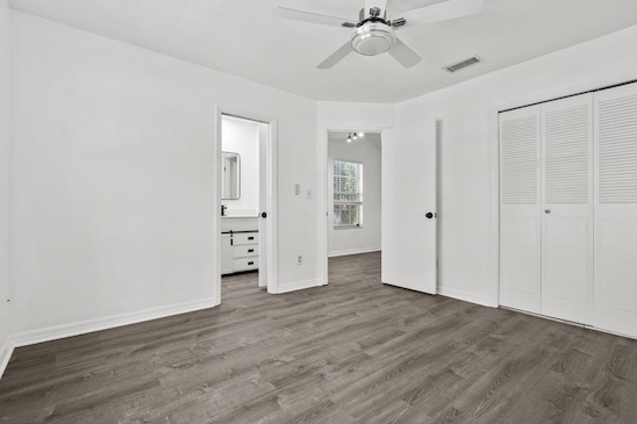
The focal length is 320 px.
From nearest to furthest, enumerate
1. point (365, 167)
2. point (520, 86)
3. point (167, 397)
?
point (167, 397) → point (520, 86) → point (365, 167)

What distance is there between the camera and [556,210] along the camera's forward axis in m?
2.95

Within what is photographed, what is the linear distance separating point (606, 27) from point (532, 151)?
3.62 feet

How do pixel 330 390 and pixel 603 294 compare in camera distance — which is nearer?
pixel 330 390

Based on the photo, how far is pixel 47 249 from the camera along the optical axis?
8.48 feet

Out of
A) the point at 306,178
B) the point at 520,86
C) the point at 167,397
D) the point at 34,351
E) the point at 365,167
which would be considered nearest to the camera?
the point at 167,397

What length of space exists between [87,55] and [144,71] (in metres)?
0.43

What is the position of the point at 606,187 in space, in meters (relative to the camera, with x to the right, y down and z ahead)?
(2.48, -0.21, 2.65)

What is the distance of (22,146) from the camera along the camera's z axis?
2503 millimetres

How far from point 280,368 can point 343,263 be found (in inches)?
161

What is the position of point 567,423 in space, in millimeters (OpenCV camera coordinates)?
(1239, 1048, 1549)

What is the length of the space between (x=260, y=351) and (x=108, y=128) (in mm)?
2310

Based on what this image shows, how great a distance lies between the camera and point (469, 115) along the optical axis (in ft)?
11.7

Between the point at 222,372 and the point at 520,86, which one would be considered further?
the point at 520,86

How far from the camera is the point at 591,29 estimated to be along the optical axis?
2.51m

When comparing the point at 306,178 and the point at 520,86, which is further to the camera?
the point at 306,178

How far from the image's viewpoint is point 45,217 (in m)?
2.59

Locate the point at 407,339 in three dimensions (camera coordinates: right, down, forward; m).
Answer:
(0.72, 1.03, 2.54)

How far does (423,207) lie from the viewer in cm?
394

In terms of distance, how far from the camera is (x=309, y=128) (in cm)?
426

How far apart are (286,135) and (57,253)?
8.43ft

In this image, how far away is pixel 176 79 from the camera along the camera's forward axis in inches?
124

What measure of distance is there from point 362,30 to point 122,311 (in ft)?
9.88
